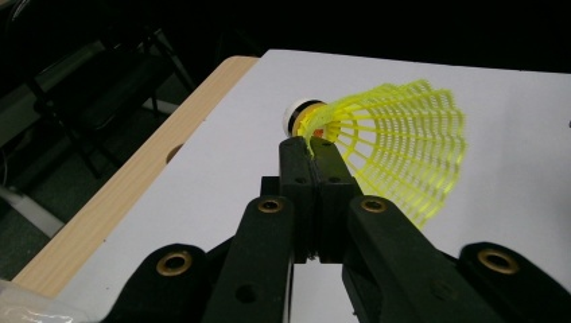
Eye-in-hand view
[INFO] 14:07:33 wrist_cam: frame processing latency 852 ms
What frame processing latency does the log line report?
The log line reports a frame processing latency of 852 ms.
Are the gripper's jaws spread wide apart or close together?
The jaws are close together at their tips.
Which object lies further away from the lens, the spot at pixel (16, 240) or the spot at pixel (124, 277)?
The spot at pixel (16, 240).
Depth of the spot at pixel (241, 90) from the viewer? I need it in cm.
Around 46.7 centimeters.
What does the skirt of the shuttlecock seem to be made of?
It seems to be made of plastic or nylon mesh.
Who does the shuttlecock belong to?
I can't tell from the photo who owns the shuttlecock.
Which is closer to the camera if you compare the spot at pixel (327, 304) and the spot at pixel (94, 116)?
The spot at pixel (327, 304).
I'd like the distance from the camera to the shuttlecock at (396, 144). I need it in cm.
Around 13.7 centimeters.
